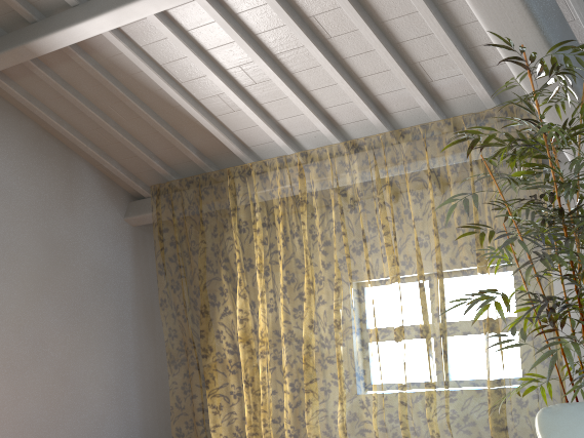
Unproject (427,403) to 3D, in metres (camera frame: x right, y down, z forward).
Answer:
(2.99, 4.08, 19.74)

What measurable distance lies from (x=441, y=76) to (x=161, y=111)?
2270 mm

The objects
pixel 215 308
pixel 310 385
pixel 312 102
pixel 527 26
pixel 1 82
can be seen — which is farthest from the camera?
pixel 310 385

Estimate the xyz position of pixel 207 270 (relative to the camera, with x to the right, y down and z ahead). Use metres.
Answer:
(-1.64, 1.01, 18.01)

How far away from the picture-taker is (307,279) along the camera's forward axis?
23.9 metres

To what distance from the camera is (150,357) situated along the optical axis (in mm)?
8271

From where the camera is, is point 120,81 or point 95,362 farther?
point 95,362

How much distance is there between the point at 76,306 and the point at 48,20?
2.49 m

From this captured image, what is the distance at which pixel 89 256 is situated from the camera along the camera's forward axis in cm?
791

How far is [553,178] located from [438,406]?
9931mm

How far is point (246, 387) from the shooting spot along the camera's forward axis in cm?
2515

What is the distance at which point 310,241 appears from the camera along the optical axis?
16444 millimetres

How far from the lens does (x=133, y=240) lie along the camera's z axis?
8.33m

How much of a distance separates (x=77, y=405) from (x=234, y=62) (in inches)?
125

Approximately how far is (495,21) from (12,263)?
14.3 feet

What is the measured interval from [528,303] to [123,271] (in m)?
4.68

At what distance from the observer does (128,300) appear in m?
8.18

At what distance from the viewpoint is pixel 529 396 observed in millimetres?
12821

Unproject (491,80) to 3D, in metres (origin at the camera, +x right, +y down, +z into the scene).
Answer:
(1.31, -0.91, 5.97)

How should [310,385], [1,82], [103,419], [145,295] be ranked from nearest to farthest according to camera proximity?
[1,82]
[103,419]
[145,295]
[310,385]

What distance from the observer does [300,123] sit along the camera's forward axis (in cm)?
687

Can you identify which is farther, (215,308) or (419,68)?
(215,308)
